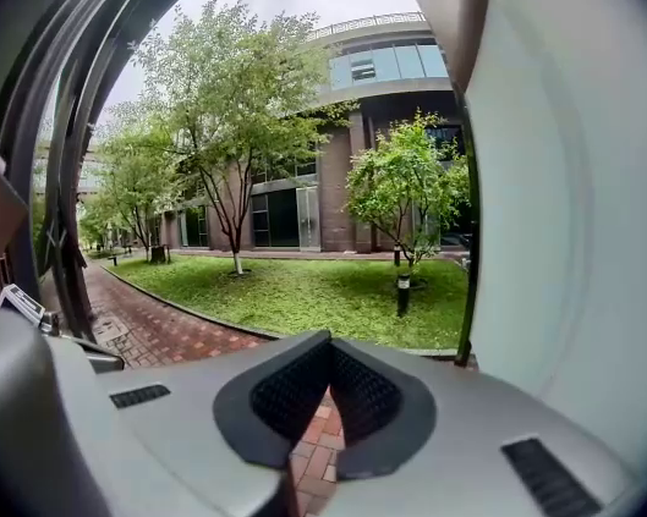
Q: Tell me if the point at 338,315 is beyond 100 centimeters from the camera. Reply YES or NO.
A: YES
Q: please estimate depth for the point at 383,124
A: 511.2 centimeters or so.
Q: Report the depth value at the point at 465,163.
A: About 212.1 centimeters from the camera.
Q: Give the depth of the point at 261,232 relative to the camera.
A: About 787.0 centimeters.
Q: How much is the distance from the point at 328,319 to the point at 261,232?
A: Best guess: 659.3 centimeters.
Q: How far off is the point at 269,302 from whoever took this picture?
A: The camera is 279.2 centimeters from the point at 269,302.
